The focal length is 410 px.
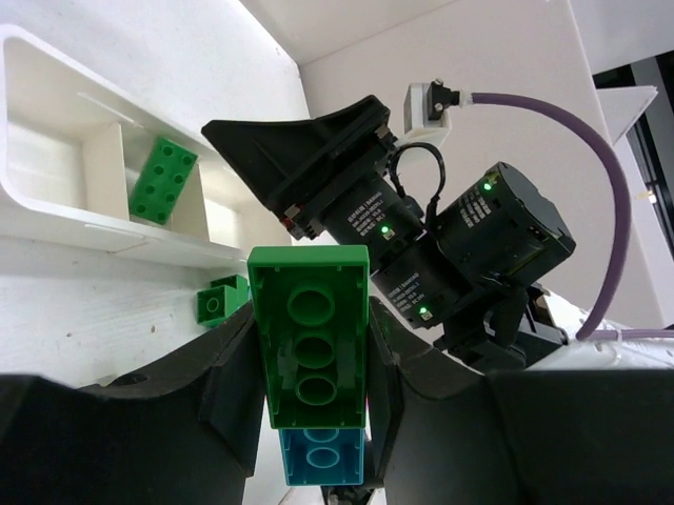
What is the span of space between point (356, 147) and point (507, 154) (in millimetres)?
644

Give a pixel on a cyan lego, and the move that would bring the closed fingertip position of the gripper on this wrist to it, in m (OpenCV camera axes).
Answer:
(323, 455), offset (0.000, 0.057, 0.003)

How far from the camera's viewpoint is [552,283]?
78.9 cm

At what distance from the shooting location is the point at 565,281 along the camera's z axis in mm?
782

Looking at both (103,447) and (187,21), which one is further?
(187,21)

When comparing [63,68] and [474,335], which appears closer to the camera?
[63,68]

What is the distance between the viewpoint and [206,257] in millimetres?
344

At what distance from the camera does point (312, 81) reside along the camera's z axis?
0.941m

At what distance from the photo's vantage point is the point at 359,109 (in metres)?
0.263

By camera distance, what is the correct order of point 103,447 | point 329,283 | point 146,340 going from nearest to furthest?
1. point 103,447
2. point 329,283
3. point 146,340

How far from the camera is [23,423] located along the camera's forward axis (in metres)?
0.034

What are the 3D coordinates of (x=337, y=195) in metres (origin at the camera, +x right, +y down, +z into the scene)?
(-0.001, -0.041, 0.270)

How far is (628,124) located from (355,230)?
1.642m

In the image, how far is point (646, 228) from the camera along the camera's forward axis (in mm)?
1827

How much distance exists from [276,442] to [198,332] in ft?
0.542

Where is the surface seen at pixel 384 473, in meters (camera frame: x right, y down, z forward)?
(0.010, 0.047, 0.090)

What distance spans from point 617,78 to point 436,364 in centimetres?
446.7

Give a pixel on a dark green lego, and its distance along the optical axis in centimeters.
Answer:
(311, 352), 12.5 centimeters

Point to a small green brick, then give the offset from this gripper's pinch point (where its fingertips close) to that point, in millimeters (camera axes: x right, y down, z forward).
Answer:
[221, 302], offset (-101, 24, 224)

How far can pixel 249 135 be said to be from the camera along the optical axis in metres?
0.276
